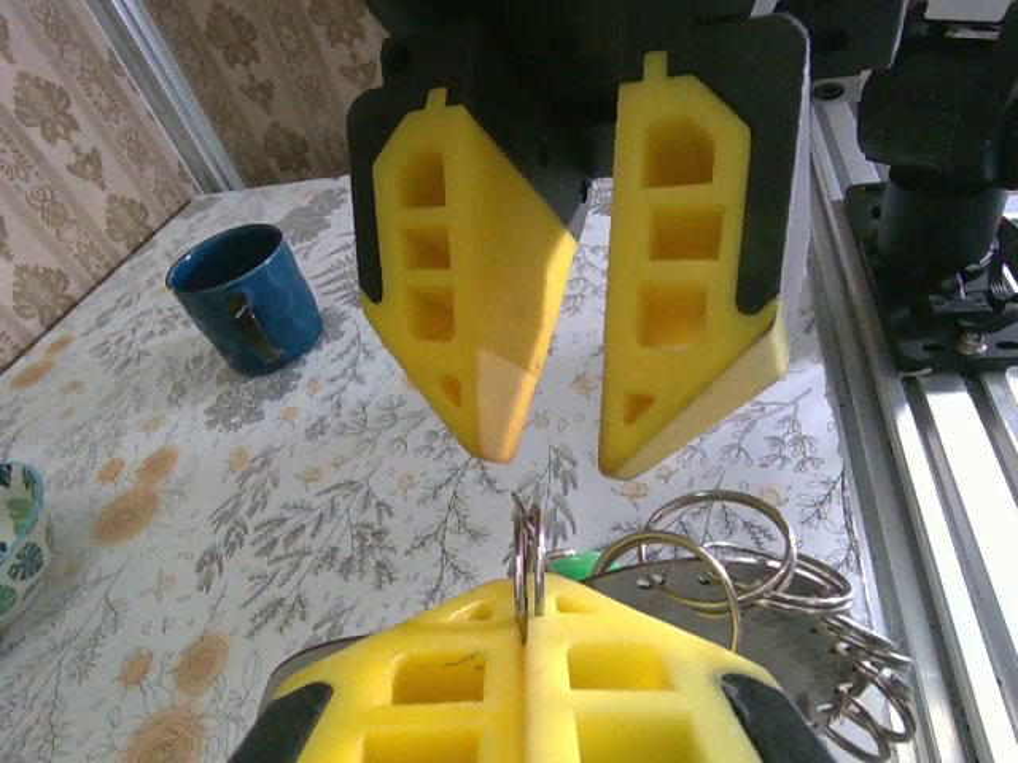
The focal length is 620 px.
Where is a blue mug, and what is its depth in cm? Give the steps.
Position in the image: (239, 285)
Opposite edges: (200, 328), (299, 272)
Apparent span = √((299 − 200)² + (328 − 272)²) = 114 px
Physical span ≈ 8.1 cm
Distance from the camera = focal length × physical span ÷ apparent span = 620 × 8.1 ÷ 114 = 44.1 cm
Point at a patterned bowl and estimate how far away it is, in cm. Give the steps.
Position in the image: (26, 531)
Opposite edges: (27, 466), (27, 606)
Apparent span = 606 − 466 = 140 px
Physical span ≈ 8.2 cm
Distance from the camera = focal length × physical span ÷ apparent span = 620 × 8.2 ÷ 140 = 36.3 cm
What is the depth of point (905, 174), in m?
0.354
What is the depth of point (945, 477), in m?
0.296
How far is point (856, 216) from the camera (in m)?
0.446
